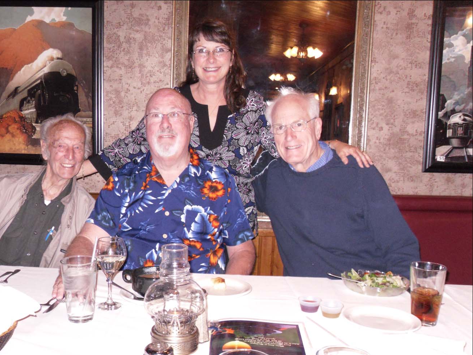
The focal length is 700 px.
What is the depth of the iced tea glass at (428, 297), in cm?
177.5
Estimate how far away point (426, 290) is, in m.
1.73
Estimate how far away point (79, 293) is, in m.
1.69
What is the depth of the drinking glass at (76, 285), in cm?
173.6
